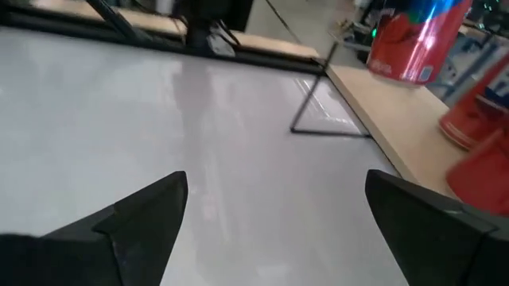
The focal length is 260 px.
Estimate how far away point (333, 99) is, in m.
0.636
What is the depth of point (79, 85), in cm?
41.8
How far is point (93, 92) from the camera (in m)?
0.415
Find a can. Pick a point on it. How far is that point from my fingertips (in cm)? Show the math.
Where the fingertips would meet: pixel (278, 185), depth ≈ 10.9 cm
Can: pixel (419, 23), depth ≈ 21.6 cm
Ahead = object depth - fingertip depth = 21.6 - 10.9 = 10.7 cm
Right of the fingertips ≈ 13.0 cm
Down from the fingertips ≈ -11.8 cm
Straight-line distance = √(ahead² + right² + down²) = √(10.7² + 13.0² + (-11.8)²) = 20.6 cm
